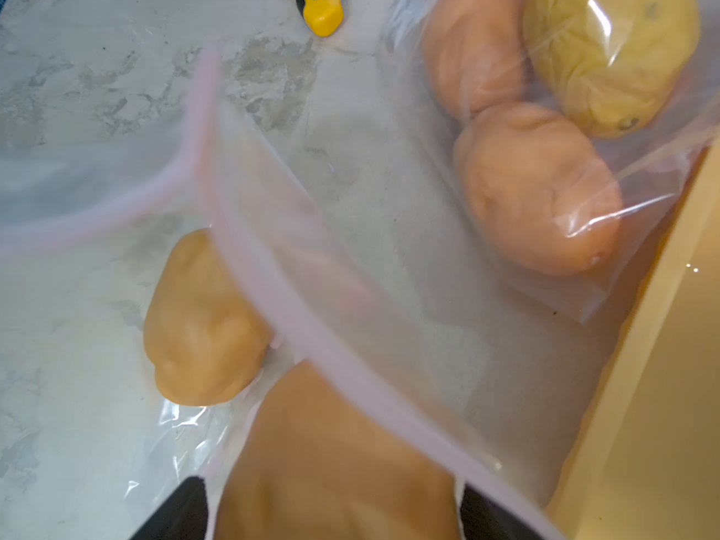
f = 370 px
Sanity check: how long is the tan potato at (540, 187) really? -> 8.7 cm
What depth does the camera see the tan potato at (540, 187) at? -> 16.4 cm
